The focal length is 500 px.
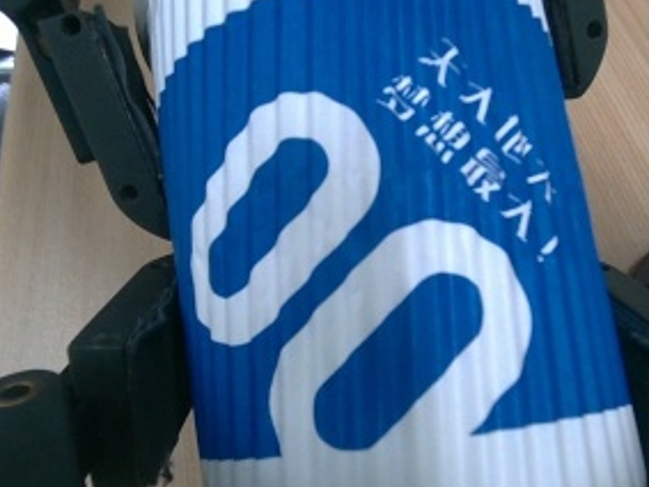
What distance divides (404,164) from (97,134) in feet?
0.164

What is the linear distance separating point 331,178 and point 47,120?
0.215 m

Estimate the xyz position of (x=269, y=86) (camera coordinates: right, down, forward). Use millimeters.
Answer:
(-8, -22, 69)

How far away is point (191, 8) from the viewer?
2.62 inches

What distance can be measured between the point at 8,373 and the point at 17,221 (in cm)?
6.4

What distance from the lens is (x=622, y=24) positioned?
265 mm

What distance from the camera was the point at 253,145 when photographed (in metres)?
0.069

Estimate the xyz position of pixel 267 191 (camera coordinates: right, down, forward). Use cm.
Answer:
(-0.8, -0.7, 6.8)

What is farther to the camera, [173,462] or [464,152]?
[173,462]

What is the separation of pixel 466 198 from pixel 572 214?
14 mm

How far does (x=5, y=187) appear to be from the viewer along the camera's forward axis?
210 mm

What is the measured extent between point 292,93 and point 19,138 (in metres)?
0.206

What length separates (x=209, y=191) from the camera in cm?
7.2

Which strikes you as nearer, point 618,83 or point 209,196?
point 209,196

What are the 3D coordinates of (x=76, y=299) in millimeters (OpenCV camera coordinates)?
(-92, 21, 185)

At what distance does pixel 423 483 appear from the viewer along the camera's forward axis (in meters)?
0.051

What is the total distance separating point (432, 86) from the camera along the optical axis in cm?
6.6

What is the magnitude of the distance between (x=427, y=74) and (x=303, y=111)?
0.056 feet

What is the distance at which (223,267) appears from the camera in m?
0.065

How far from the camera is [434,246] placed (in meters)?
0.054

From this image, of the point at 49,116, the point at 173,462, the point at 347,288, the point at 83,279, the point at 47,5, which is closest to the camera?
the point at 347,288

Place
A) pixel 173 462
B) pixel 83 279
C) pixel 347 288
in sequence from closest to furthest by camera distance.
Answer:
pixel 347 288
pixel 173 462
pixel 83 279

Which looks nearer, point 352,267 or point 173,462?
point 352,267
